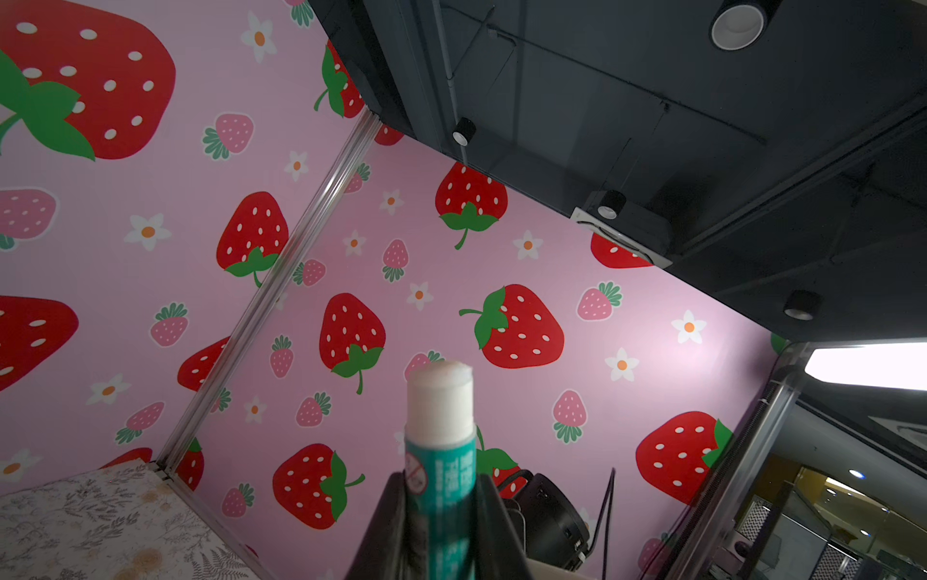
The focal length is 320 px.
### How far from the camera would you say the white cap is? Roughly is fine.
about 69 mm

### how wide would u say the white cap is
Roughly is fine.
about 14 mm

